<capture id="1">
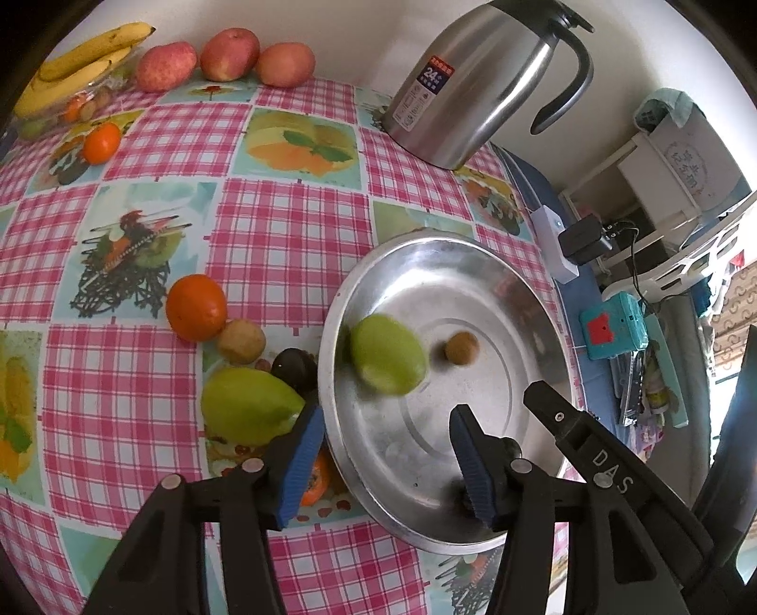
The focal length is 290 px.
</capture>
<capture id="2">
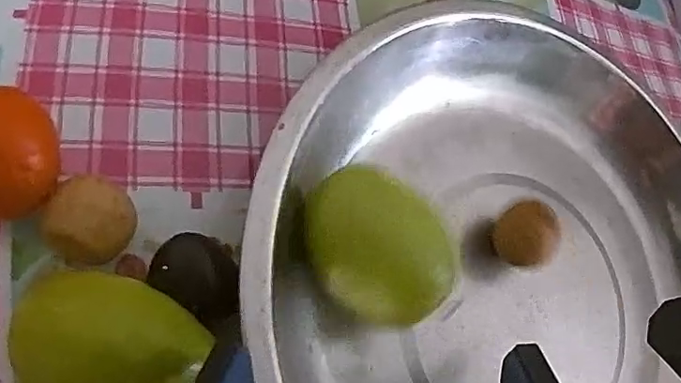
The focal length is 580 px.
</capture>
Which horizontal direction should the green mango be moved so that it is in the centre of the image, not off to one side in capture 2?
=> Right
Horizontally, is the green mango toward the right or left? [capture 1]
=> Left
